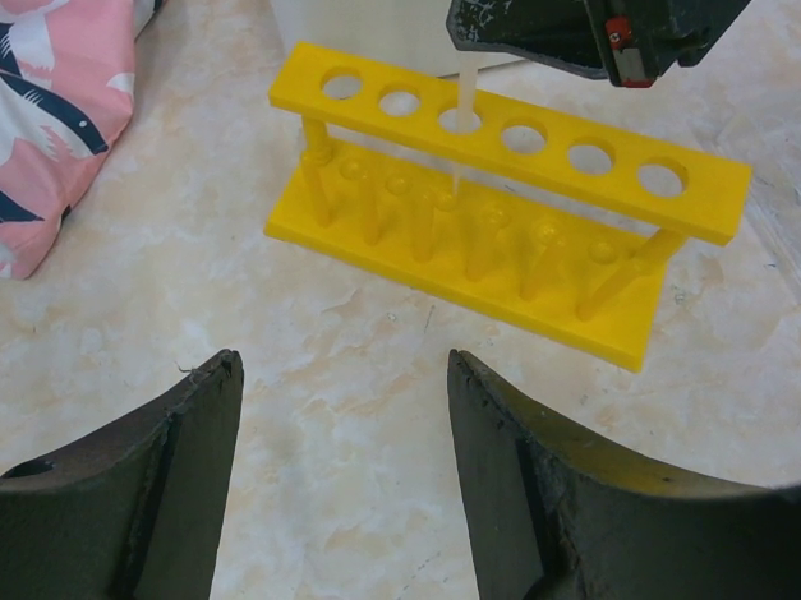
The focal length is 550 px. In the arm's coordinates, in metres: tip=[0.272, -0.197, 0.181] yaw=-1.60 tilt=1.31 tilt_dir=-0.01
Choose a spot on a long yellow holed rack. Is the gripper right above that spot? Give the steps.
Long yellow holed rack: at (539, 267)
Where the gripper would land: (368, 459)
Offset right in the picture ≈ 0.099 m
Offset up in the picture ≈ 0.100 m
Picture right, in the arm's axes = (cos(yaw), sin(yaw)) = (cos(-1.60), sin(-1.60)) = (-0.029, -1.000)
Picture up, in the arm's axes = (-sin(yaw), cos(yaw)) = (1.000, -0.029)
Move = offset right × picture right + offset up × picture up = 0.099 × (-0.029, -1.000) + 0.100 × (1.000, -0.029) = (0.097, -0.102) m
New position = tip + move = (0.272, -0.197) + (0.097, -0.102) = (0.369, -0.299) m
Length of the move = √(0.097² + (-0.102)²) = 0.141 m
Lined up (within 0.02 m)? 0.141 ≥ 0.02, so no
